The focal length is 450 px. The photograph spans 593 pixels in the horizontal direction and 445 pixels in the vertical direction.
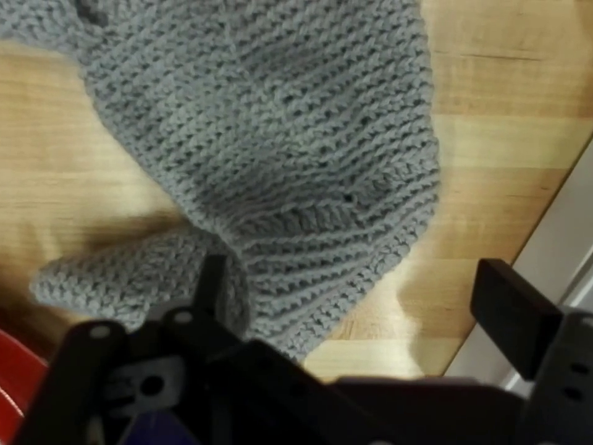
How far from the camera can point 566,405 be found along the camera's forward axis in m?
0.082

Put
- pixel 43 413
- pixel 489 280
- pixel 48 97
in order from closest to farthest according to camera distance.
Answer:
pixel 43 413 → pixel 489 280 → pixel 48 97

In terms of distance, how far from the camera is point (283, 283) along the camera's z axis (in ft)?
0.573

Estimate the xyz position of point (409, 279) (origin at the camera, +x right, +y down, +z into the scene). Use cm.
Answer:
(6.3, 3.2, 25.7)

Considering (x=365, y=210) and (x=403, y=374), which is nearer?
(x=365, y=210)

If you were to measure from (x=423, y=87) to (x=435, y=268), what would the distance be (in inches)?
4.12

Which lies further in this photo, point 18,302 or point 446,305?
point 446,305

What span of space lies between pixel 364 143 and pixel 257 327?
95mm

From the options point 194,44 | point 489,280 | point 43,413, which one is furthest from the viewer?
point 194,44

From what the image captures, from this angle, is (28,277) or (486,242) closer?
(28,277)

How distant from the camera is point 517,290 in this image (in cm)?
13.8

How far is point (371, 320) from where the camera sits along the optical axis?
0.866 ft

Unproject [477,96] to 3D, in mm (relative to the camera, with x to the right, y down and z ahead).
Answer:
(87, -61, 225)

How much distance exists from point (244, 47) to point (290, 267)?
0.091 m

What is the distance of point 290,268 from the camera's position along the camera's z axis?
0.587ft

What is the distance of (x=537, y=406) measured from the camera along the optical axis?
0.080 metres

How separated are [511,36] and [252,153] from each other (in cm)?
13.1

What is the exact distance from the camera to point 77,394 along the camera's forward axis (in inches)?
3.29

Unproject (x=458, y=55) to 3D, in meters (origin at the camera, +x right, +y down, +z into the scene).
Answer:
(0.075, -0.078, 0.216)

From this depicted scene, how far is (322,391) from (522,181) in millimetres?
204

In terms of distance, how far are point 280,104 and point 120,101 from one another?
6.8 cm

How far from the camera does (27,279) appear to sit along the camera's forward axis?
22.8cm

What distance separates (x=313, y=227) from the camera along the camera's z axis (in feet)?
0.612
